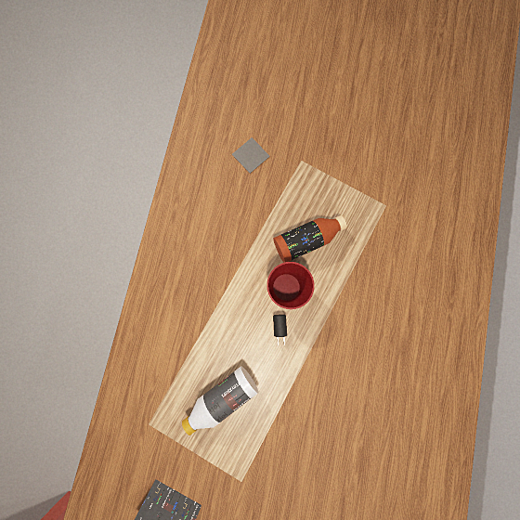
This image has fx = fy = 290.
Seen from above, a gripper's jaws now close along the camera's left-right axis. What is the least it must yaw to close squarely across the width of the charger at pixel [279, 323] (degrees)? 6
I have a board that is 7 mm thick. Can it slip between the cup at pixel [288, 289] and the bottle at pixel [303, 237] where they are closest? yes
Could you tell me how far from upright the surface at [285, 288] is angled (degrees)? 90
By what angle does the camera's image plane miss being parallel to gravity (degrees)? 82
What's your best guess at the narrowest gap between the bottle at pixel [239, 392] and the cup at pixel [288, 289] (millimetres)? 143
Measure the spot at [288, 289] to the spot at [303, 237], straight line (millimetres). 116
